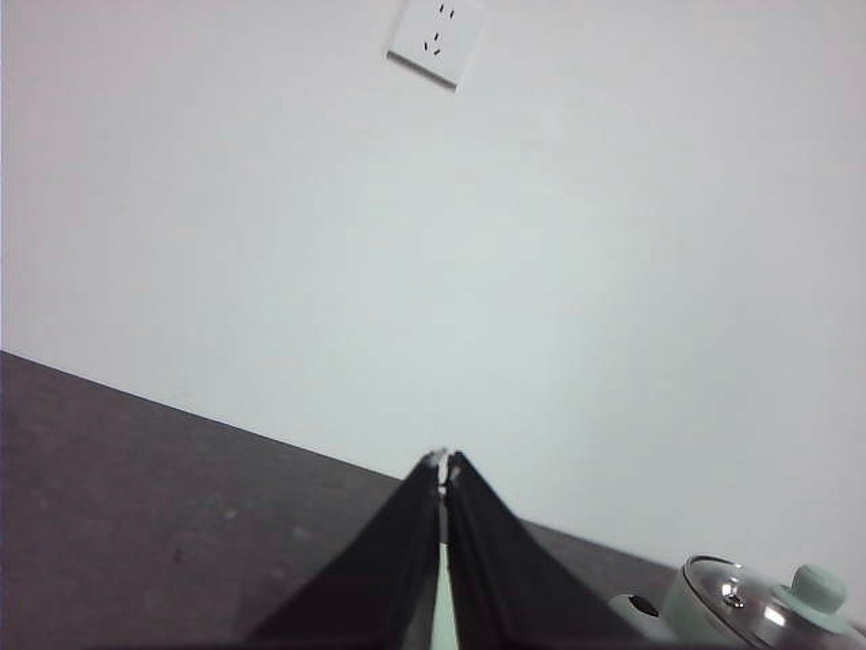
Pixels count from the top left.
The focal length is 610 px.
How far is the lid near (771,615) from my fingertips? roughly 41.3 centimeters
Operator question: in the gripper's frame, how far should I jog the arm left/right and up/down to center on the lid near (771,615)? right by 22.5 centimeters and down by 26.5 centimeters
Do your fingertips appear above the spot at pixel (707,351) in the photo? no
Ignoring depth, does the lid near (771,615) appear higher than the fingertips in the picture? no
